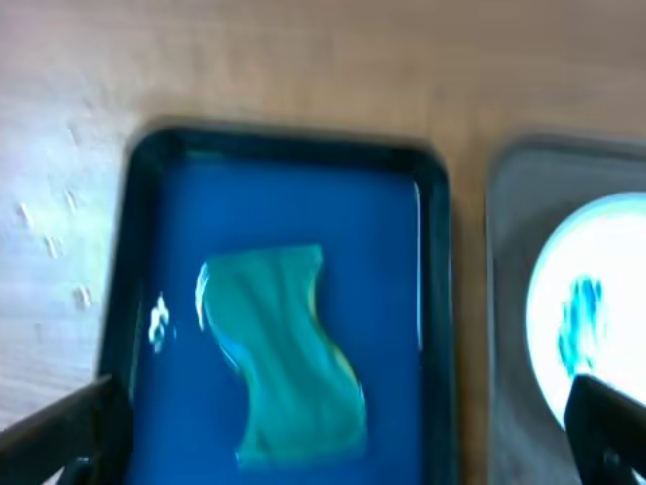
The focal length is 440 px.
Q: is the surface at x=512, y=301 more distant from the lens than the sponge at pixel x=281, y=352
Format: JSON
A: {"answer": true}
Q: is the surface at x=642, y=422 more distant from the lens than the surface at x=400, y=361
Format: JSON
A: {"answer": false}
Q: is the surface at x=510, y=31 more distant from the lens than the surface at x=46, y=286
Format: JSON
A: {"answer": true}
Q: Could you estimate how far the surface at x=322, y=165 is from the camera (cm)? Format: JSON
A: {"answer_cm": 29.3}
Q: Guess how far the surface at x=419, y=402 is from the lens. Report lengths in cm. Format: JSON
A: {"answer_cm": 27.0}
